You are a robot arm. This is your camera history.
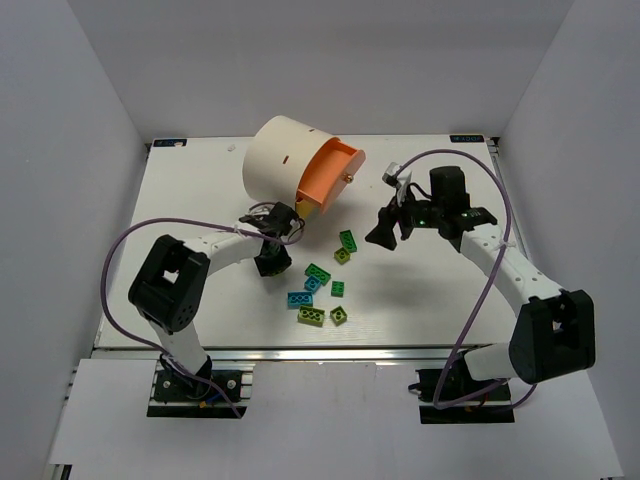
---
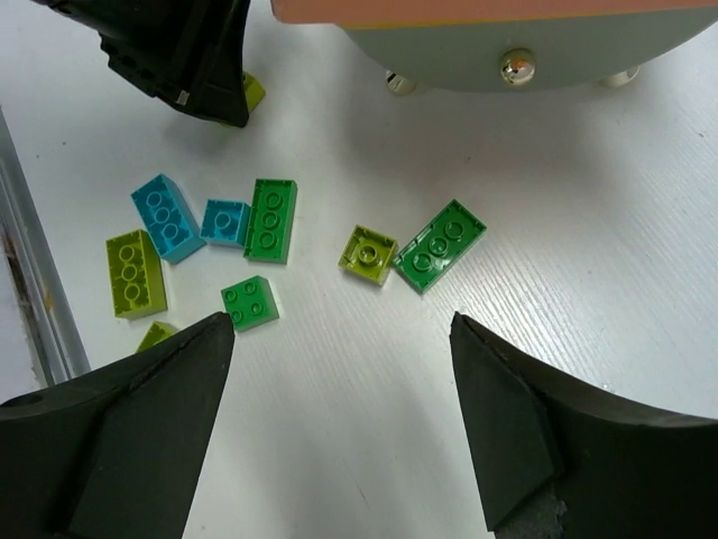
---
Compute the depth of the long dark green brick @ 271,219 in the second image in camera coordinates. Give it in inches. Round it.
That's 13 inches.
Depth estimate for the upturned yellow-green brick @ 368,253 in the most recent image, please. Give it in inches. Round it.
I'd estimate 13 inches.
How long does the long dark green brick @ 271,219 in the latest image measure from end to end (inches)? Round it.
That's around 3 inches.
